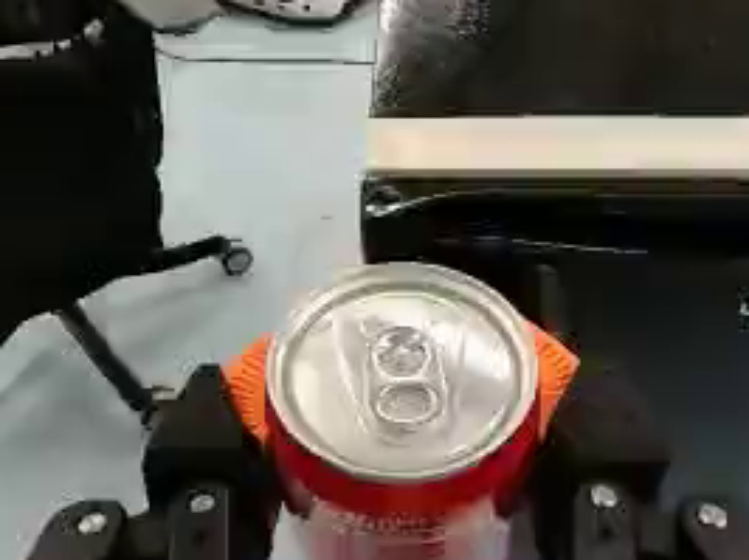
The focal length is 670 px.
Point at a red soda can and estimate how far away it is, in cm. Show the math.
Position in the image: (406, 367)
Endpoints: (286, 479), (523, 470)
Apparent size = sqrt((523 - 286)^2 + (479 - 470)^2) = 237 px
Physical size: about 4.6 cm
Depth = focal length * physical size / apparent size = 670 * 4.6 / 237 = 13.0 cm
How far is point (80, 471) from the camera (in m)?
1.067
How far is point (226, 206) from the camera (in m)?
1.567
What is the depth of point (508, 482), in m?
0.133
